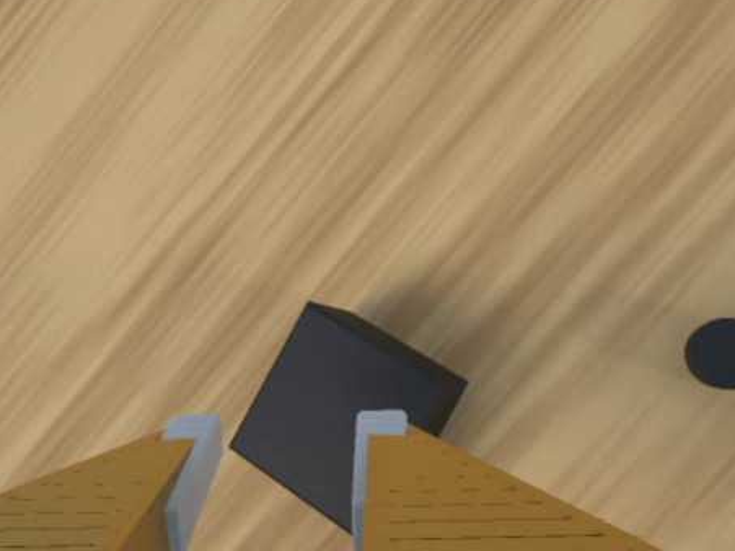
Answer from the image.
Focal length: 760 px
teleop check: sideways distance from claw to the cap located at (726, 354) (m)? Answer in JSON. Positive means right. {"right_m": 0.088}
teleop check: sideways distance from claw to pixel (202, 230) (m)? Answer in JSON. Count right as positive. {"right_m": -0.035}
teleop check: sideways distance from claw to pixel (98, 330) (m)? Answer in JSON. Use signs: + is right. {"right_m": -0.067}
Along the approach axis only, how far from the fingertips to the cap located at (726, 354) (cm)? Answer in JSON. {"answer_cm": 3.0}
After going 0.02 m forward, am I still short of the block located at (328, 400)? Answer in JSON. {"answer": true}
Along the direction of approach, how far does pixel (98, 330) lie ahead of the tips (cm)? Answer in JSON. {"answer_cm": 9.0}
